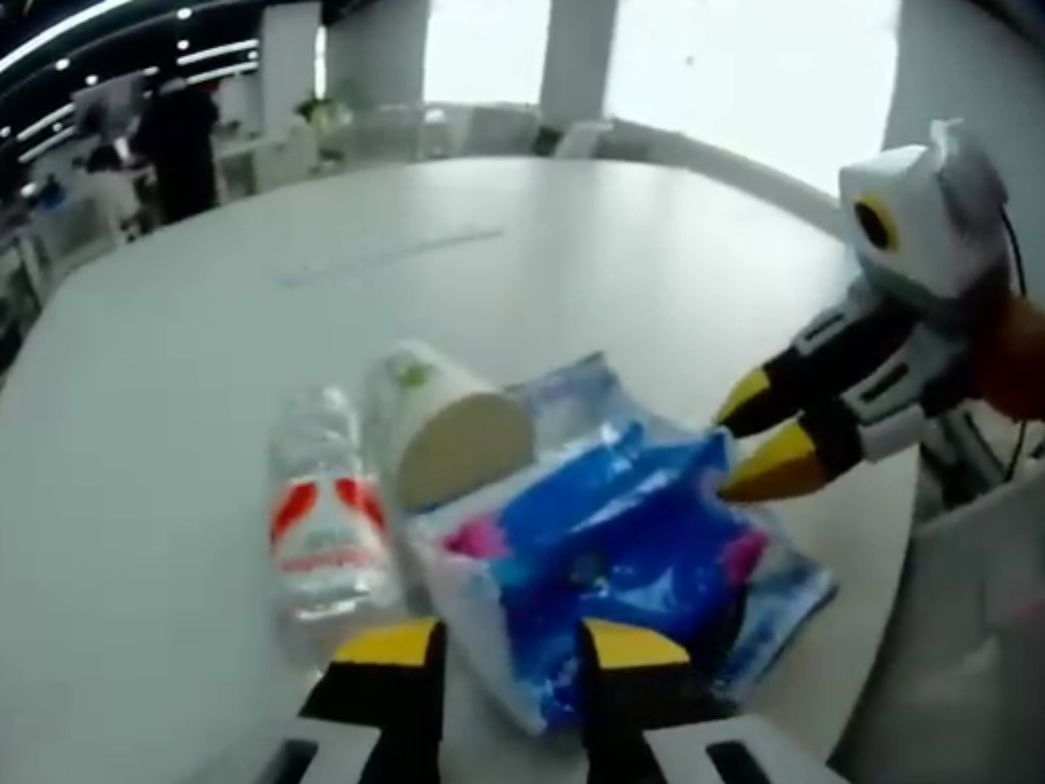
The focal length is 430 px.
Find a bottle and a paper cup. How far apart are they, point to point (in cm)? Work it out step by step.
Bottle: pixel (336, 583), depth ~ 12.7 cm
Paper cup: pixel (453, 435), depth ~ 17.7 cm
Offset in the image plane ~ 6.0 cm
Depth offset = 17.7 - 12.7 = 5.0 cm
Distance = sqrt(offset in the image plane**2 + depth offset**2) = sqrt(6.0**2 + 5.0**2) = 7.8 cm
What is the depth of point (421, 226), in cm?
53.0
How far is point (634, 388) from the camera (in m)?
0.303
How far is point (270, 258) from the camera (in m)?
0.443
